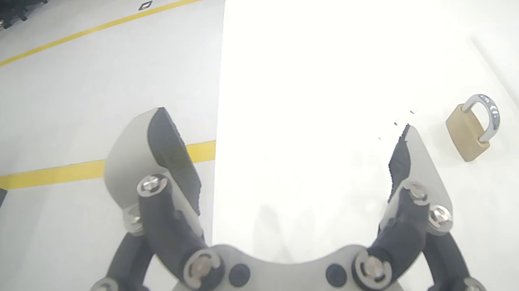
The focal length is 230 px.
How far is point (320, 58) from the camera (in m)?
0.320
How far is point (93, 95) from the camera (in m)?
1.548
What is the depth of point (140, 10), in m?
2.084
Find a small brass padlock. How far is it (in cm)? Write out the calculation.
Position in the image: (469, 138)
Endpoints: (461, 104), (488, 146)
Size in the image = √((488 − 461)² + (146 − 104)²) = 50 px
True size ≈ 4.2 cm
Distance = focal length × true size ÷ size in the image = 230 × 4.2 ÷ 50 = 19.3 cm
